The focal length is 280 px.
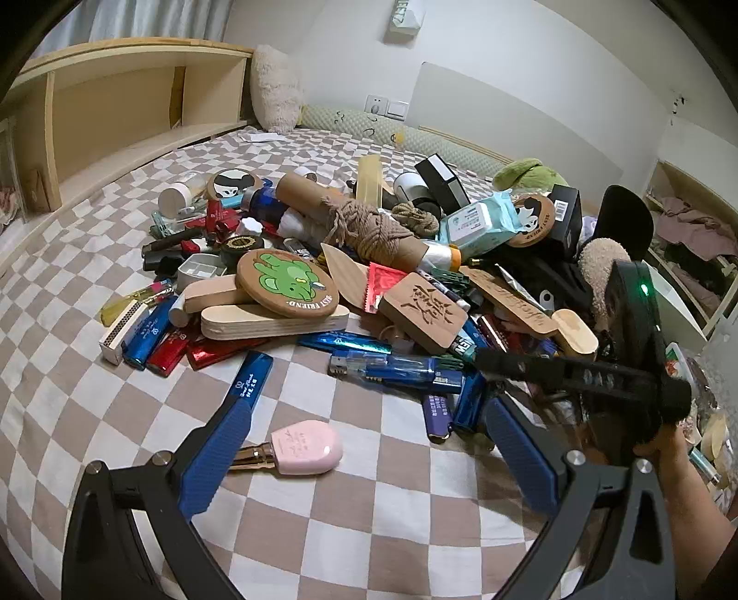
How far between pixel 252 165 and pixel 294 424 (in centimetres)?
53.7

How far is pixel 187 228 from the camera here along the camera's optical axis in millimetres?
276

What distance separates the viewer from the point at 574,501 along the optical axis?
4.6 cm

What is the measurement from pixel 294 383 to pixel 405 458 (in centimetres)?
10.0

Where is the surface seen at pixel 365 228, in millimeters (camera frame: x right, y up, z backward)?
(-1, 95, -297)

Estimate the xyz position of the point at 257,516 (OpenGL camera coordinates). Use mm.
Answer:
(-64, -116, -126)

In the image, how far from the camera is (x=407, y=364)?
0.721 feet

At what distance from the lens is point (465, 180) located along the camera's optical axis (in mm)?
811

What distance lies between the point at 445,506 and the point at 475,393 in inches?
3.97

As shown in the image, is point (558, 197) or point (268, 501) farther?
point (558, 197)

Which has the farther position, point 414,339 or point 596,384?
point 414,339

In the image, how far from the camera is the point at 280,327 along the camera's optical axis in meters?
0.215

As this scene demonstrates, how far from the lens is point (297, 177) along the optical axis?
311mm

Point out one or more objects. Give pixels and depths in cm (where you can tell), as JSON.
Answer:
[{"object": "checkered sheet", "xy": [115, 415]}, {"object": "dark bag", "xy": [553, 276], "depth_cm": 31.9}, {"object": "plush toy", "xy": [530, 173], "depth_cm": 40.4}, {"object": "round elephant coaster", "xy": [286, 284], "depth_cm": 23.2}]

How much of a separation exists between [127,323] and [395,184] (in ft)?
1.678

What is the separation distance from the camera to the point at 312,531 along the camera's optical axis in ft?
0.423

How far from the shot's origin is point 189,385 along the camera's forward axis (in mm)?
176

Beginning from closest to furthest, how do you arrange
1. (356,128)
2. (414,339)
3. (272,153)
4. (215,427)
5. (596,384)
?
(215,427), (596,384), (414,339), (272,153), (356,128)
